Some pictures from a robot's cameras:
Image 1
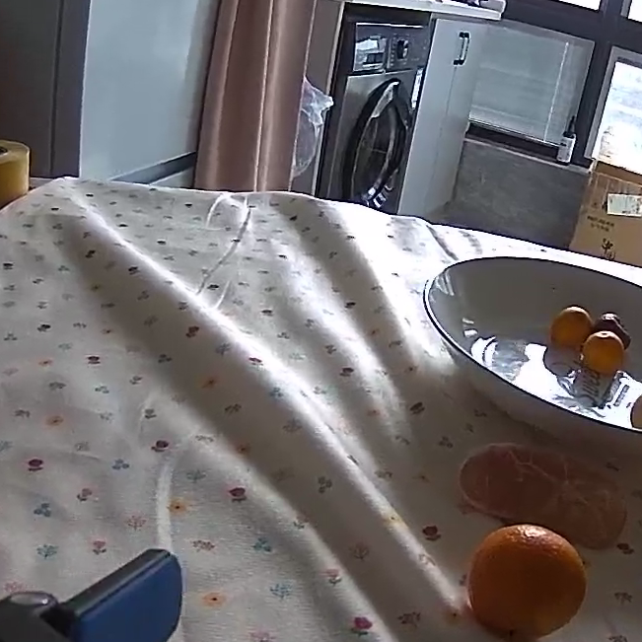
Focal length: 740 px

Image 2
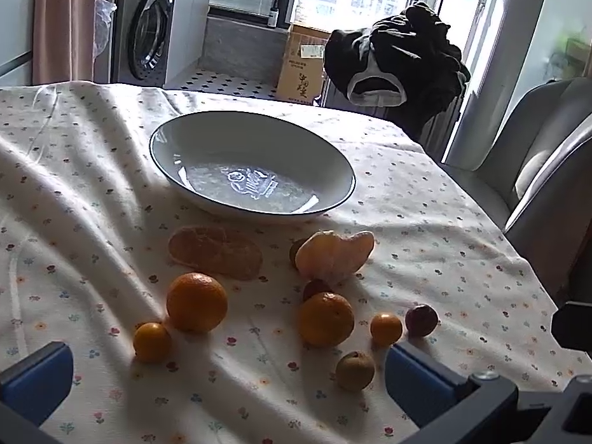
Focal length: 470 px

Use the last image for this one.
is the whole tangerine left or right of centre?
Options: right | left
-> left
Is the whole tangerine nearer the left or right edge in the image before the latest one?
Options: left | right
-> right
